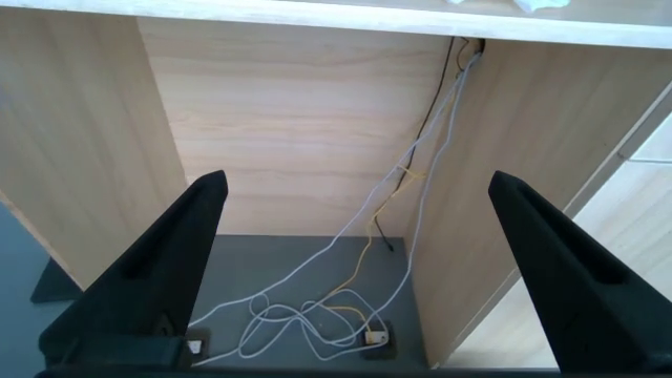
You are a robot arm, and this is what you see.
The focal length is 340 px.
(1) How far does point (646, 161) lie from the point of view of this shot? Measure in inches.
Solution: Roughly 15.6 in.
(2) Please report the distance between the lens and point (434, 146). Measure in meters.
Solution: It's 0.969 m away.
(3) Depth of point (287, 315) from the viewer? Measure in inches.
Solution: Depth: 41.9 in.
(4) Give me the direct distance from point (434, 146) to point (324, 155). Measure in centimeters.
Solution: Approximately 30.3 cm.
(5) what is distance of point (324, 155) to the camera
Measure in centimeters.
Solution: I'd say 99.7 cm.
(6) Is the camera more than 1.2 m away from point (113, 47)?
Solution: No.
